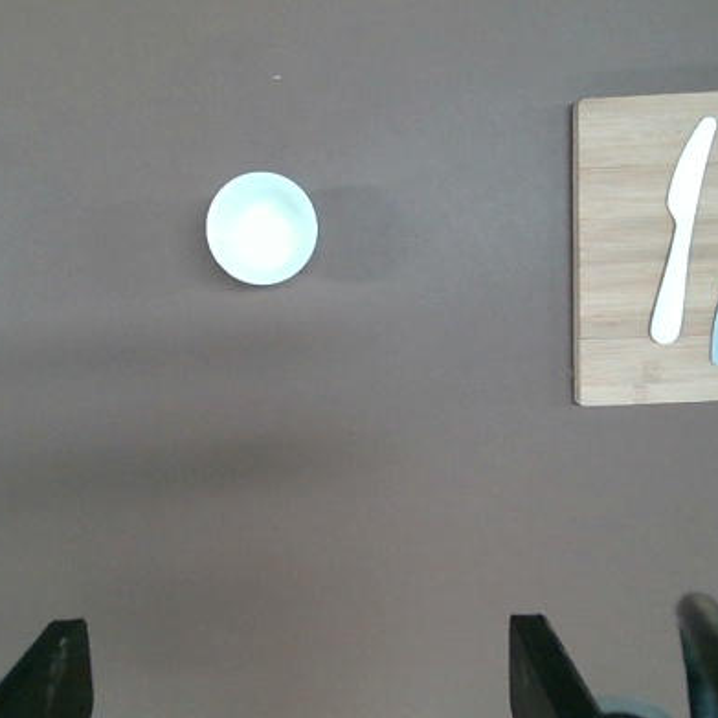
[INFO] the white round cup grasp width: 0.079 meters.
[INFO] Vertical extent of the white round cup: 0.063 meters.
